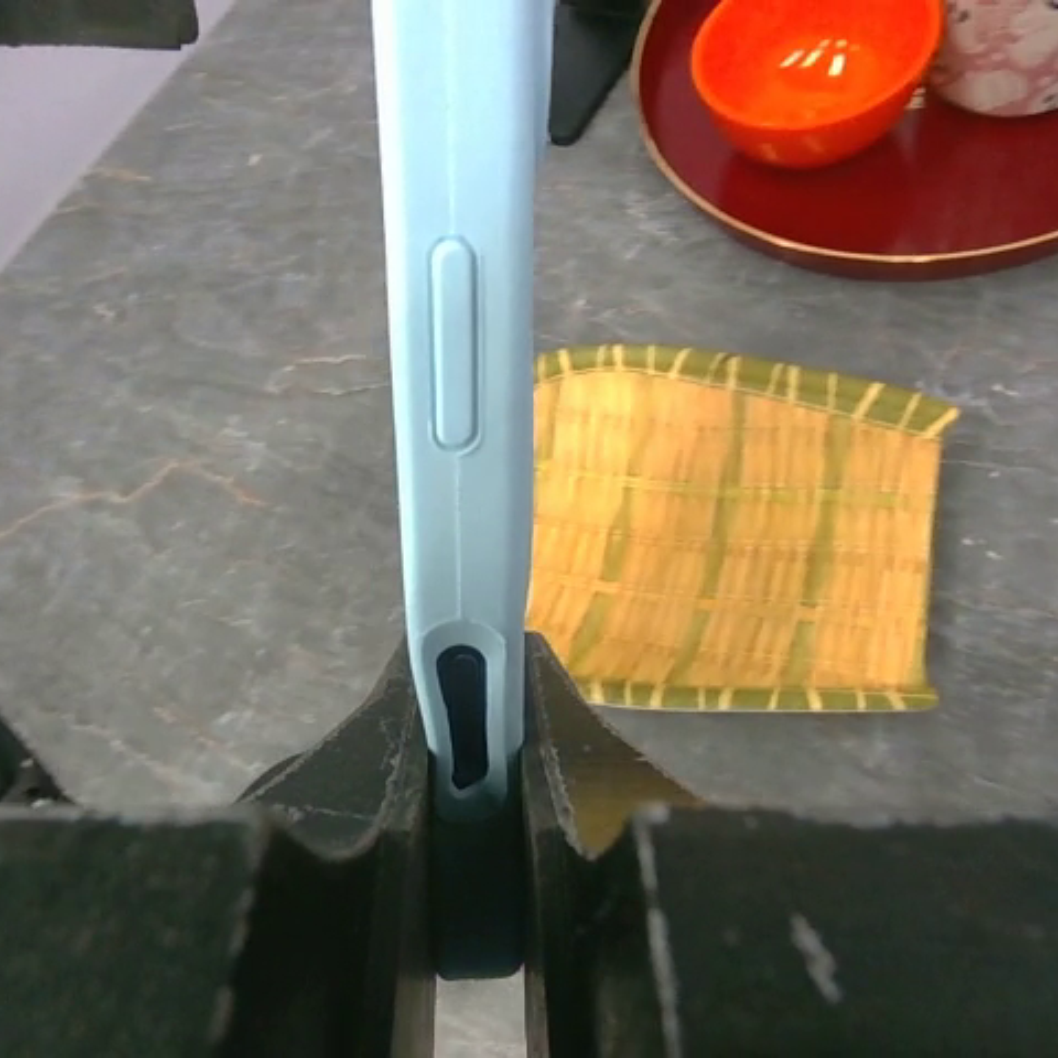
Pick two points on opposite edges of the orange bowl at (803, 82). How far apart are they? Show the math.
Real size ≈ 9.9 cm
Edge pixels: (695, 83), (915, 83)
Apparent size = 915 − 695 = 220 px
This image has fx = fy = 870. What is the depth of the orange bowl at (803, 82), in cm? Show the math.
Distance = focal length × real size / apparent size = 870 × 9.9 / 220 = 39.1 cm
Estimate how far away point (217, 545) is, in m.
0.482
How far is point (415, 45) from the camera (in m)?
0.062
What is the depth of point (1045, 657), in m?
0.331
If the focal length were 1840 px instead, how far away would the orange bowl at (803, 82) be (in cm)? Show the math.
Distance = focal length × real size / apparent size = 1840 × 9.9 / 220 = 82.8 cm
